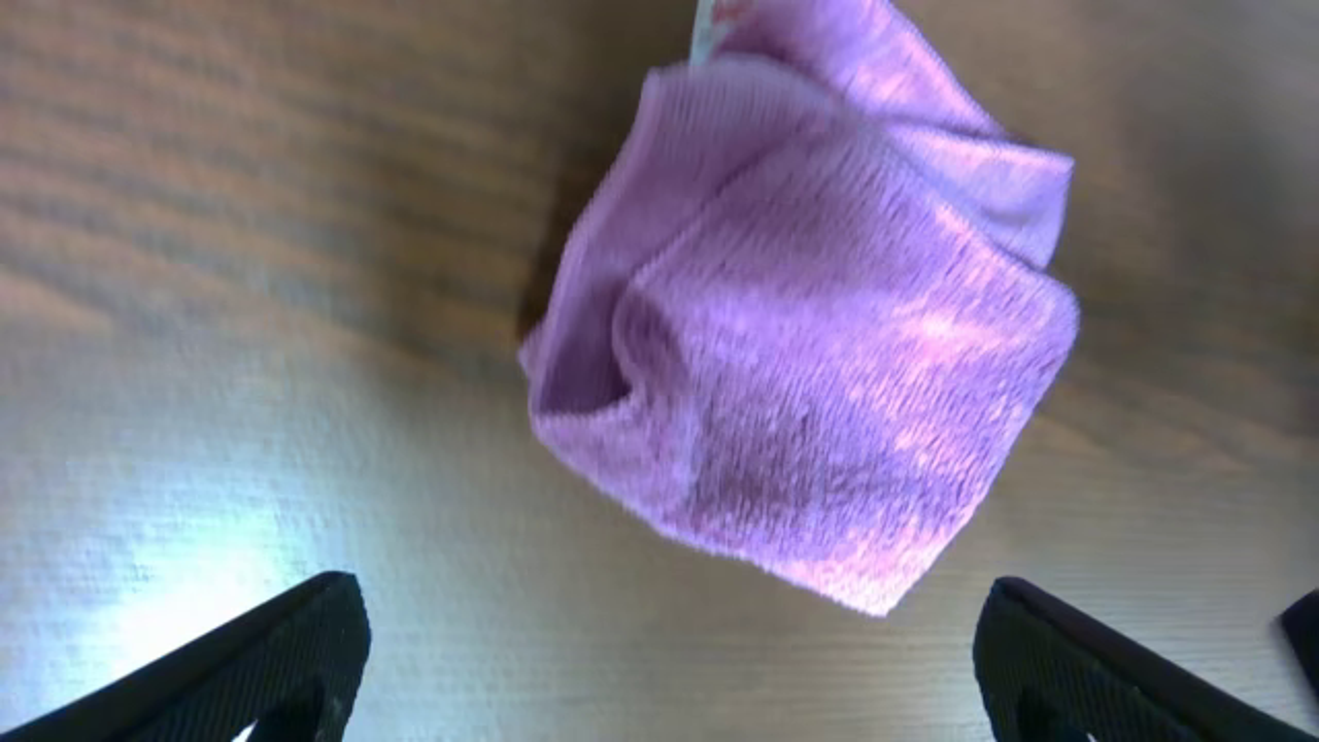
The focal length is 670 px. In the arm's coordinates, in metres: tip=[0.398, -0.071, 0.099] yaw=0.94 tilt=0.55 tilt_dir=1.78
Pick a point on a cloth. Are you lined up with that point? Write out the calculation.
Cloth: at (794, 351)
Where the gripper would land: (520, 466)
Offset right in the image ≈ 0.070 m
Offset up in the image ≈ 0.034 m
Image right, in the arm's axes = (cos(yaw), sin(yaw)) = (cos(0.94), sin(0.94)) = (0.590, 0.808)
Image up, in the arm's axes = (-sin(yaw), cos(yaw)) = (-0.808, 0.590)
Move = offset right × image right + offset up × image up = 0.070 × (0.590, 0.808) + 0.034 × (-0.808, 0.590) = (0.014, 0.077) m
Target = tip + move = (0.398, -0.071) + (0.014, 0.077) = (0.412, 0.006) m
Length of the move = √(0.014² + 0.077²) = 0.078 m
Lined up (within 0.02 m)? 0.078 ≥ 0.02, so no
